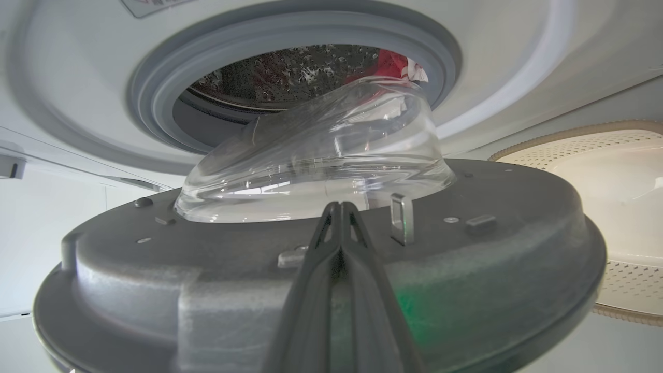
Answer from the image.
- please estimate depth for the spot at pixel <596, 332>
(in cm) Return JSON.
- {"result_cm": 34.9}
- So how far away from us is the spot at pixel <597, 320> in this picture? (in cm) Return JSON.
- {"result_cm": 35.2}
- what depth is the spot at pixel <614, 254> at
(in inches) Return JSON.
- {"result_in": 13.2}
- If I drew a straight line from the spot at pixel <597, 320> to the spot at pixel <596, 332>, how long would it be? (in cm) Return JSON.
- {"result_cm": 1.8}
